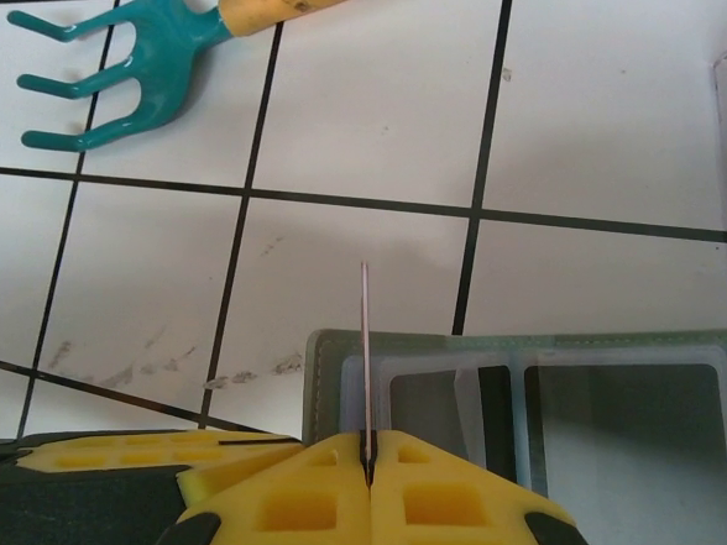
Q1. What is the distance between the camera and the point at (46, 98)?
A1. approx. 261 millimetres

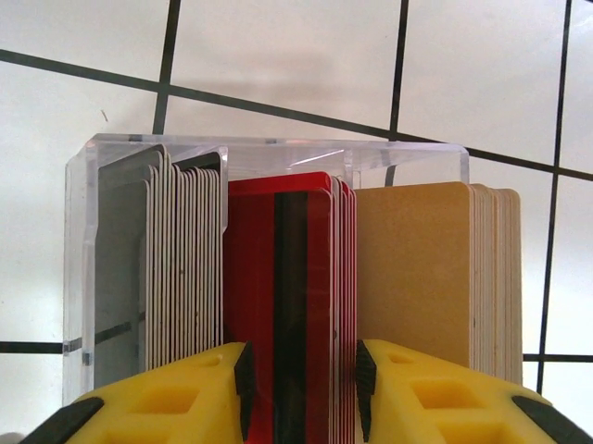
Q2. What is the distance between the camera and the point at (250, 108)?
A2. approx. 149 millimetres

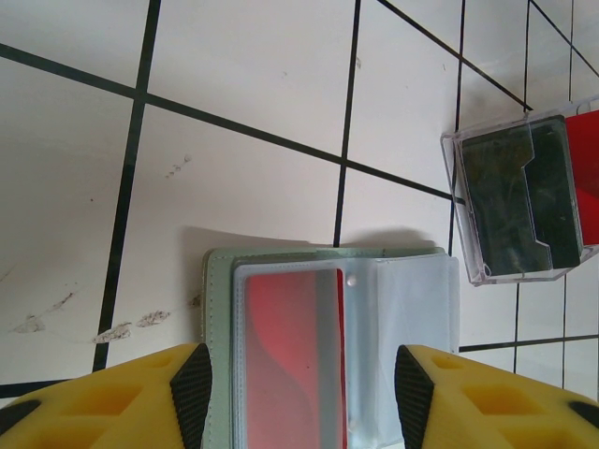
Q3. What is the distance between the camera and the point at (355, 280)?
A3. approx. 192 millimetres

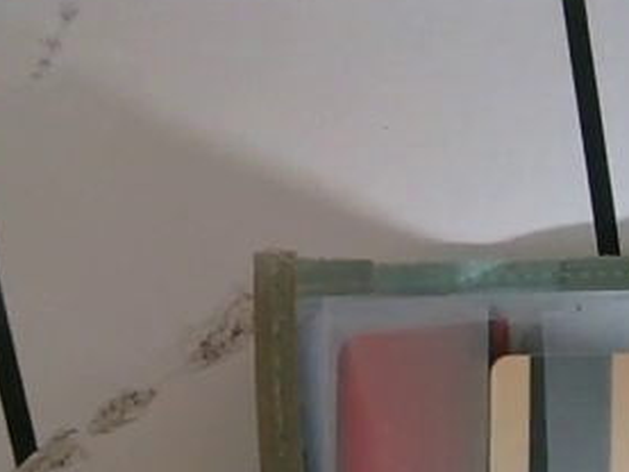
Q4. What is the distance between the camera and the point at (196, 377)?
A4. approx. 140 millimetres

